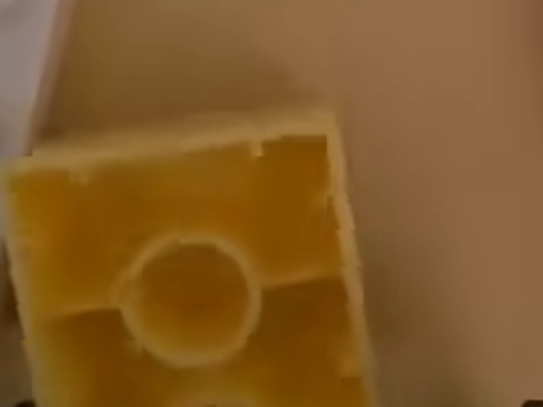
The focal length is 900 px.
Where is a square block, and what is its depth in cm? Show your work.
Pixel: (185, 256)
Edges: (38, 400), (365, 349)
Size in pixels = √((365 - 38)² + (400 - 349)²) = 331 px
Actual size ≈ 3.1 cm
Depth = focal length × actual size / size in pixels = 900 × 3.1 / 331 = 8.4 cm
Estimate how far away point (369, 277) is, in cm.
10.8
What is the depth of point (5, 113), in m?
0.096
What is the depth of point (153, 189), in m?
0.086
